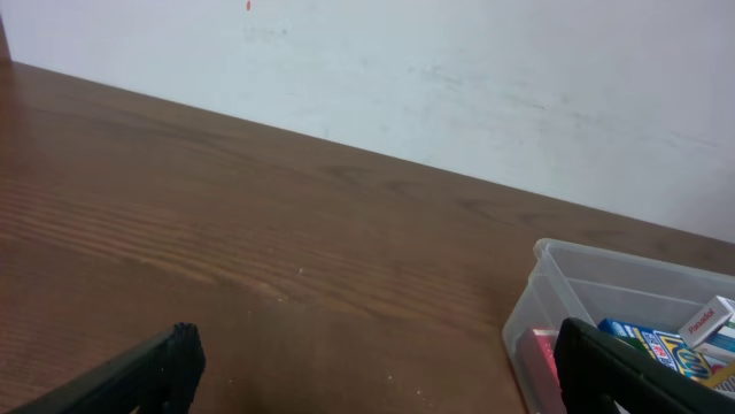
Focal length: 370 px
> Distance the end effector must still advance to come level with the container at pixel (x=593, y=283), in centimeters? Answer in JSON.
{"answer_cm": 19.3}
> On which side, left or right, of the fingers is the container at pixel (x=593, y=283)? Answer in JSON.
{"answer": "right"}
